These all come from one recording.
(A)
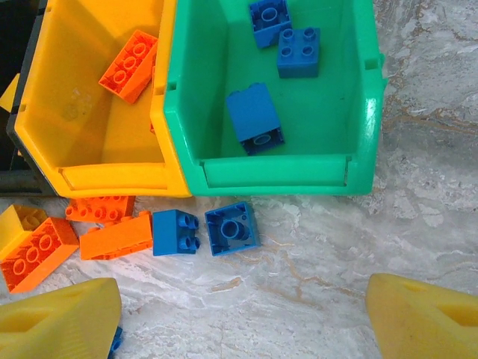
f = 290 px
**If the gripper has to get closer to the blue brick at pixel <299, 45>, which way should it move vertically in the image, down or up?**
up

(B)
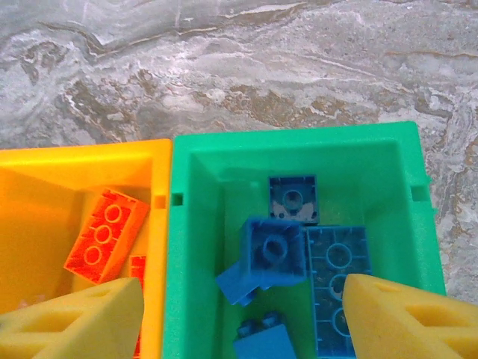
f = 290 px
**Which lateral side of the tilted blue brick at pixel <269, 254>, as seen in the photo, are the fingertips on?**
left

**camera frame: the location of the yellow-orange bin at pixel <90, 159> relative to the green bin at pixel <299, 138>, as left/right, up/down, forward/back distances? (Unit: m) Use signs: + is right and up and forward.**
(-0.113, -0.008, 0.019)

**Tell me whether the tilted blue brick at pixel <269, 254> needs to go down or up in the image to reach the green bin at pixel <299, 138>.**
up

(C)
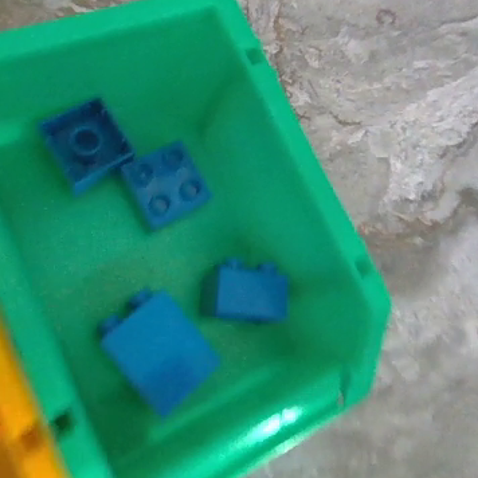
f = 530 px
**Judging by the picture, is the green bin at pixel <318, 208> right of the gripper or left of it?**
right

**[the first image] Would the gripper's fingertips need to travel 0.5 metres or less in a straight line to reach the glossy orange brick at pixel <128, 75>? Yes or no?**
Yes

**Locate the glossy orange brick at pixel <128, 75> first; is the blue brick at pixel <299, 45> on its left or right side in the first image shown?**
right

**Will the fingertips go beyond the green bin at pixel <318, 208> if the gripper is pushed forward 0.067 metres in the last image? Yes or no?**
No

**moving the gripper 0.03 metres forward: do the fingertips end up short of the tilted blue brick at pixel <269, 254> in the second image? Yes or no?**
Yes

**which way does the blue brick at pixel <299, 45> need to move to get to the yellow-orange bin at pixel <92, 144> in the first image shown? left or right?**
left

